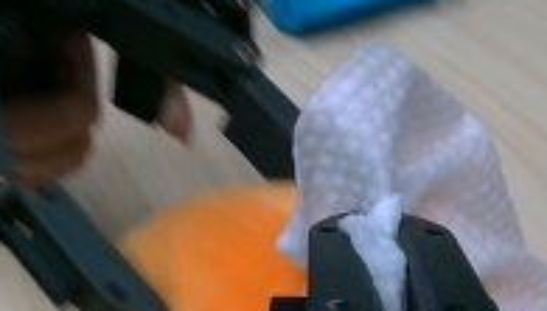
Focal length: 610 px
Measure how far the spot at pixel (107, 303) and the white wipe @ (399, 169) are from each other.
6.6 cm
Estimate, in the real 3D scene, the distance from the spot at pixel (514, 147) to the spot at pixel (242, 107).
17.0 cm
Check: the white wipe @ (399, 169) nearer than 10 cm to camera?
no
